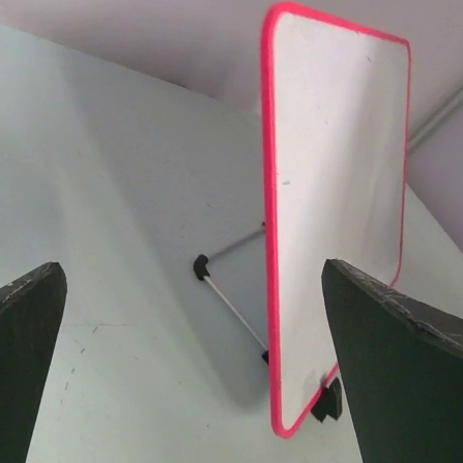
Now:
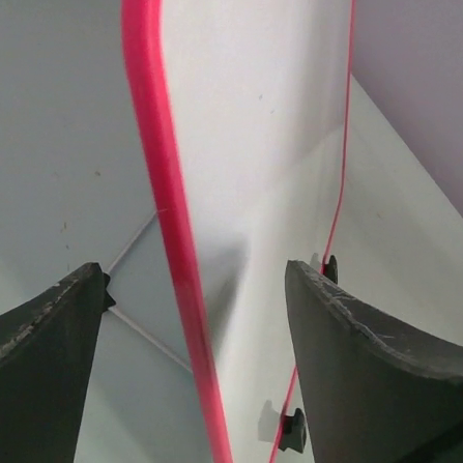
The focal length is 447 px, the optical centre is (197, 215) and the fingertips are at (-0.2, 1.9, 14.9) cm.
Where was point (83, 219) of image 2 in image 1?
[197, 226]
